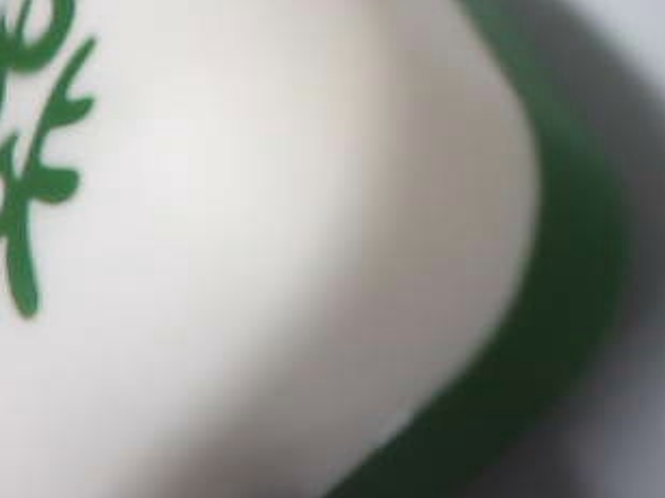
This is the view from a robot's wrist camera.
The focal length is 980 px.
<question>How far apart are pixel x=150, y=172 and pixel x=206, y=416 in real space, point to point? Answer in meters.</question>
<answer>0.025 m</answer>
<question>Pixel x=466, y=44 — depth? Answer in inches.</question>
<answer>4.2 in</answer>
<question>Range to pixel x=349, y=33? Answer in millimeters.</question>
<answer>99 mm</answer>
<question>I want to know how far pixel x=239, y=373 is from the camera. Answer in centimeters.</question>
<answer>9.5 cm</answer>
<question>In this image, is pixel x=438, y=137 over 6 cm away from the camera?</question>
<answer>Yes</answer>
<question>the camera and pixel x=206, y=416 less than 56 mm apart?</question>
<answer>No</answer>
